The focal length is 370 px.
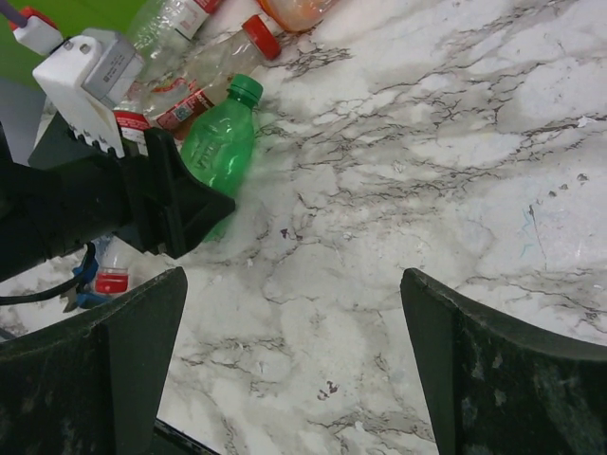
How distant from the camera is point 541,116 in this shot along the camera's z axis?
0.827ft

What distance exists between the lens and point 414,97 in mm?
298

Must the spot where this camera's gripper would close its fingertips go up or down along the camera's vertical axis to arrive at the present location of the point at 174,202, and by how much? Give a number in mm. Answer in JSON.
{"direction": "up", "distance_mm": 40}

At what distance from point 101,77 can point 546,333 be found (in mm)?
248

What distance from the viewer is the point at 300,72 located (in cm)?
35.9

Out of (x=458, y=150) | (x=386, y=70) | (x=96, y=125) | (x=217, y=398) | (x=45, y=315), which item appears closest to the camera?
(x=96, y=125)

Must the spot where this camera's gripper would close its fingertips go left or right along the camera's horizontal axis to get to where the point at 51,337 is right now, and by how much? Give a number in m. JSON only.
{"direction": "left", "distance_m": 0.052}

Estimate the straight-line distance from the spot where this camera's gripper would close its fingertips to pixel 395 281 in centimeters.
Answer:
15.4

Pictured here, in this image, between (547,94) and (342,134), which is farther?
(342,134)

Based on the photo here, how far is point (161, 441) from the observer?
0.372 meters

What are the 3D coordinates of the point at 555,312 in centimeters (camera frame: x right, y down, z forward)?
(15.6, 5.2, 23.1)

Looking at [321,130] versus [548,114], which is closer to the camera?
[548,114]

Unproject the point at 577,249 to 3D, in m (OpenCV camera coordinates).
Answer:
(0.170, 0.012, 0.231)

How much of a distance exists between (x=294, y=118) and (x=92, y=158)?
17.7 centimetres

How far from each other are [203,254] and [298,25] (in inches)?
9.51

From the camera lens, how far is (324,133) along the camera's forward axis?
334mm

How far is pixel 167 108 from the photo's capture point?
36.3cm

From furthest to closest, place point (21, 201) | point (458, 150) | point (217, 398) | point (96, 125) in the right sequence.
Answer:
point (217, 398), point (458, 150), point (96, 125), point (21, 201)

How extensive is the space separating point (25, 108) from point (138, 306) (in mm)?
698

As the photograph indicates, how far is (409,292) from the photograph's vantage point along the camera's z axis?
0.453 ft

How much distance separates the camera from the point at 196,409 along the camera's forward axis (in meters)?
0.356

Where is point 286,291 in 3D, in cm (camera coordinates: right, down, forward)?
(-1.7, 5.4, 32.8)

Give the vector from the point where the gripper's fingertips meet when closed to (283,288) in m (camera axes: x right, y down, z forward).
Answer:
(-0.015, 0.032, 0.181)

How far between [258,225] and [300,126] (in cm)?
10.1

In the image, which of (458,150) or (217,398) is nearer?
(458,150)

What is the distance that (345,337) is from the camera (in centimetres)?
29.5

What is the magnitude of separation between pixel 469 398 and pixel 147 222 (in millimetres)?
250
